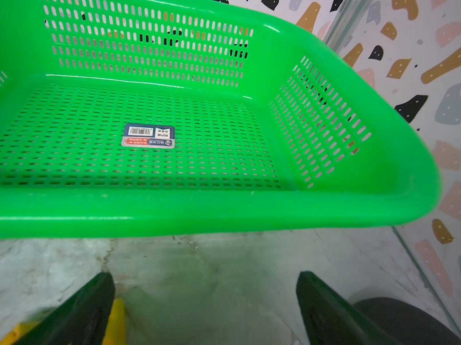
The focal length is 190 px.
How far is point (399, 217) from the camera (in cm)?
9.7
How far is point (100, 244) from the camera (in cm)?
14.9
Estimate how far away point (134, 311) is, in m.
0.129
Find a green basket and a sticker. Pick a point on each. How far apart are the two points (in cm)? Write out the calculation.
Green basket: pixel (296, 151), depth ≈ 22.2 cm
Sticker: pixel (142, 135), depth ≈ 21.4 cm
Difference across the image ≈ 17.4 cm
Depth difference = 22.2 - 21.4 = 0.8 cm
Straight-line distance = √(difference across the image² + depth difference²) = √(17.4² + 0.8²) = 17.4 cm
